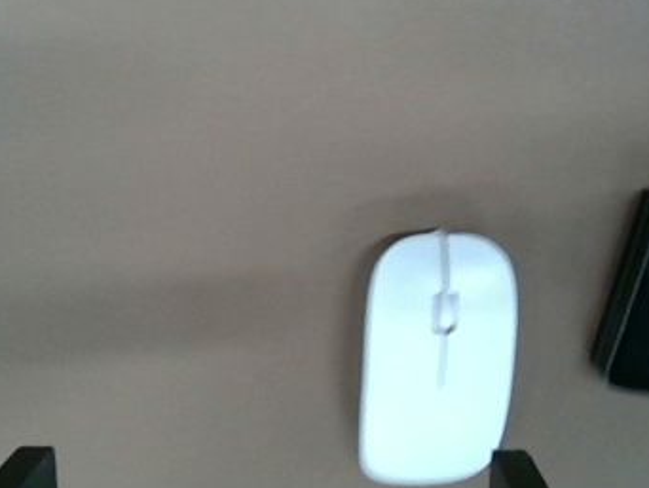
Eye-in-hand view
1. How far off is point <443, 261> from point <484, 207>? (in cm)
My estimate is 3 centimeters.
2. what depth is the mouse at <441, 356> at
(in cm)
Roughly 28 centimeters.
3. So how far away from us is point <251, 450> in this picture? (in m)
0.32 meters, roughly.
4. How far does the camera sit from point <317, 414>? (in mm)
312 millimeters from the camera.
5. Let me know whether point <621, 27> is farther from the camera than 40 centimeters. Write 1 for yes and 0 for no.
0
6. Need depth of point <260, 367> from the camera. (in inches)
It's roughly 12 inches from the lens.
